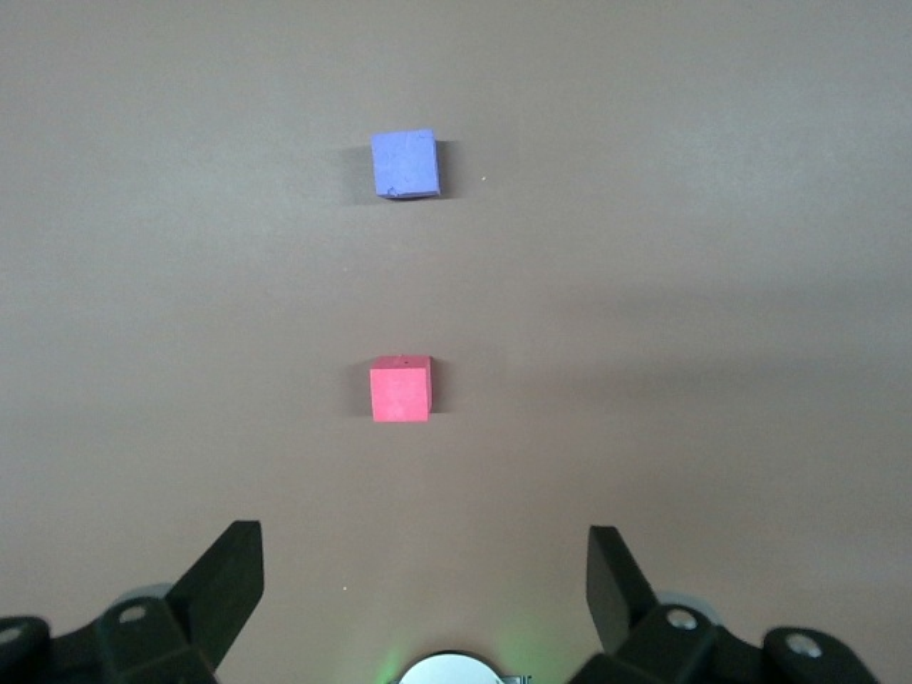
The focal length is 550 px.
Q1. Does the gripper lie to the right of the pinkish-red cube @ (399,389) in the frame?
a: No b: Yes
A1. b: Yes

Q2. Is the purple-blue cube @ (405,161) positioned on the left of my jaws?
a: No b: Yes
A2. b: Yes

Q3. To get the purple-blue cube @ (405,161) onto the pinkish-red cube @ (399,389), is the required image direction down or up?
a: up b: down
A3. b: down

